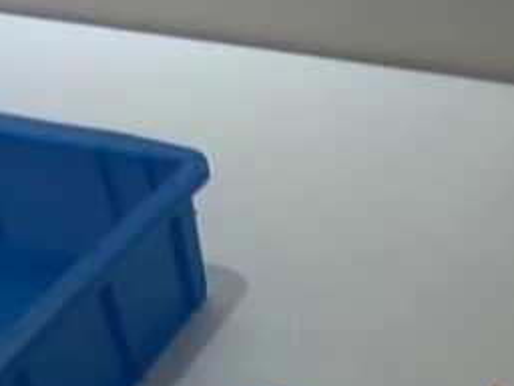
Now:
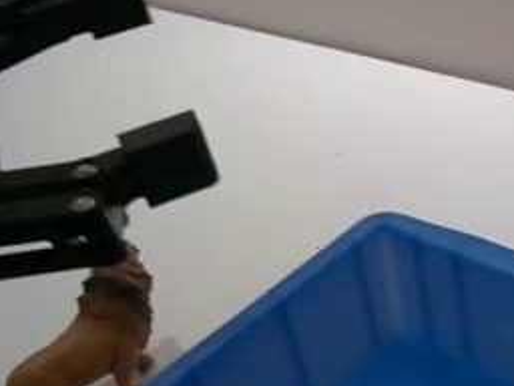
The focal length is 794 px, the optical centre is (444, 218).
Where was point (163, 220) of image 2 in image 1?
out of view
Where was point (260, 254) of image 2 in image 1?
out of view
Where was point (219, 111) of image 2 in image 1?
out of view
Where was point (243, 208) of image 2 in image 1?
out of view
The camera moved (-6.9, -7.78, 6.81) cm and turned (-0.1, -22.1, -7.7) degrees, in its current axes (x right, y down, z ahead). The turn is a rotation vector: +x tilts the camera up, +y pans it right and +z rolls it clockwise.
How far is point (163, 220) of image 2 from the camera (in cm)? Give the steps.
In image 1: out of view, so can't triangulate
Depth ≈ 53.2 cm
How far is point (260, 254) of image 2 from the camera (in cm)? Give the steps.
In image 1: out of view, so can't triangulate
Depth ≈ 48.8 cm
